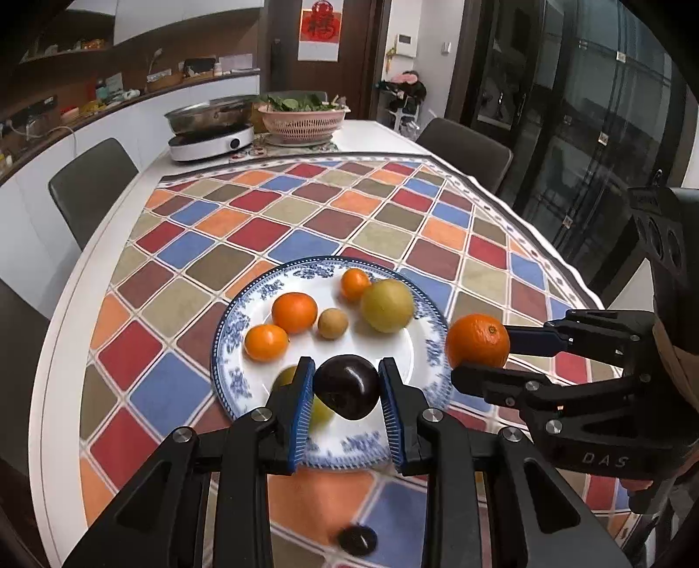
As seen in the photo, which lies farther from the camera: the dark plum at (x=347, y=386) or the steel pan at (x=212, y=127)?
That's the steel pan.
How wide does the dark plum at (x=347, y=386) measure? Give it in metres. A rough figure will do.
Somewhere near 0.03 metres.
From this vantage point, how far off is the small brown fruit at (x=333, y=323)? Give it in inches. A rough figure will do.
Around 9 inches.
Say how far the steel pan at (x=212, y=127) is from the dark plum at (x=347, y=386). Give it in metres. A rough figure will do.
0.68 metres or so.
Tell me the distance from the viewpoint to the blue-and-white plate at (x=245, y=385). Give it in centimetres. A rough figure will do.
The camera is 20 centimetres from the blue-and-white plate at (x=245, y=385).
